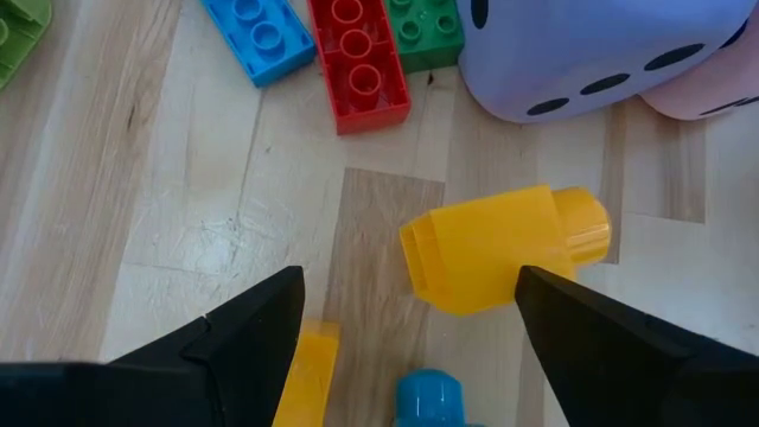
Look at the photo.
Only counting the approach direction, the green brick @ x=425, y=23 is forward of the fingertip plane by 0.07 m.
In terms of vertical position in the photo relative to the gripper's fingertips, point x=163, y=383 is further down.
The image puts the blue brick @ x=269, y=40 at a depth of 0.16 m.
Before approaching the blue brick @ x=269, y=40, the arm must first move 0.06 m to the left and 0.07 m up.
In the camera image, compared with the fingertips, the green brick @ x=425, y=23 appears higher.
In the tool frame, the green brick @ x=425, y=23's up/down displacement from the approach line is 0.08 m up.
